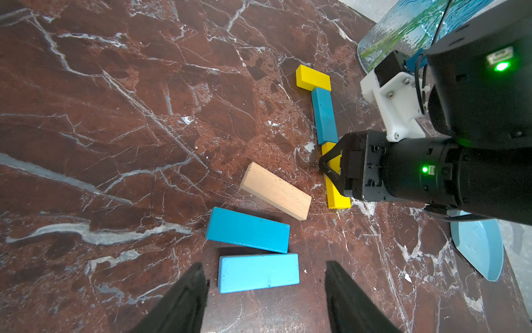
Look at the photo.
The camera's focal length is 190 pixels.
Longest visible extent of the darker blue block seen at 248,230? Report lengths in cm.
about 9.0cm
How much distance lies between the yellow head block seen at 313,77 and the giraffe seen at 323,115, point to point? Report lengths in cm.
about 6.6cm
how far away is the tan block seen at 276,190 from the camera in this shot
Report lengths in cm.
about 22.3cm
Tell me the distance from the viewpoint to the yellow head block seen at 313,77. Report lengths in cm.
about 30.6cm
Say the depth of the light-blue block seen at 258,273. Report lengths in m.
about 0.189m
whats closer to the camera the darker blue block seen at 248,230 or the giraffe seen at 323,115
the darker blue block
